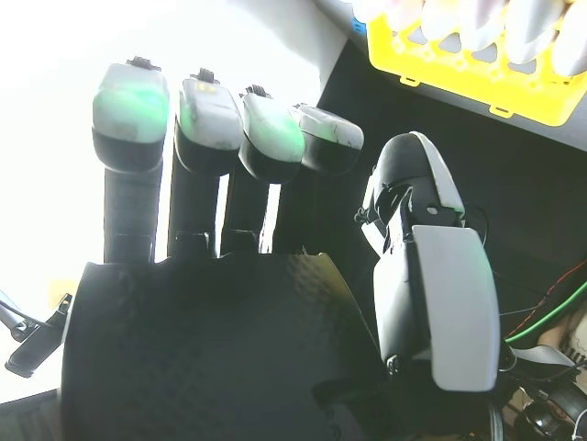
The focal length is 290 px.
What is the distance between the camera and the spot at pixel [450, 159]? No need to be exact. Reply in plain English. The depth is 85 cm.
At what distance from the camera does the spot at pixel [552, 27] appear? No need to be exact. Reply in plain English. That's 24 cm.
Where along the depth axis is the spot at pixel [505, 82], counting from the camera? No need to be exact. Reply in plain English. Close to 39 cm.
